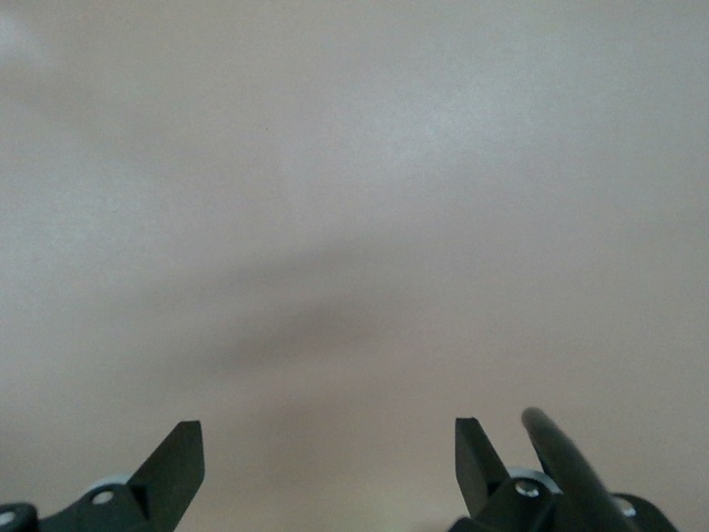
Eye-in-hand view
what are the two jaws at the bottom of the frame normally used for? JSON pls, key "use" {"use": "gripping and picking up objects"}
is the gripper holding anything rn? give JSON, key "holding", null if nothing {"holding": null}
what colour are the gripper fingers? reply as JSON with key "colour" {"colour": "black"}
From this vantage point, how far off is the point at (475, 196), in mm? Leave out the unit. 576
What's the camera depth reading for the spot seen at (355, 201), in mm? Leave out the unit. 585
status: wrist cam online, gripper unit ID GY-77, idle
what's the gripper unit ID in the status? The gripper unit ID is GY-77.
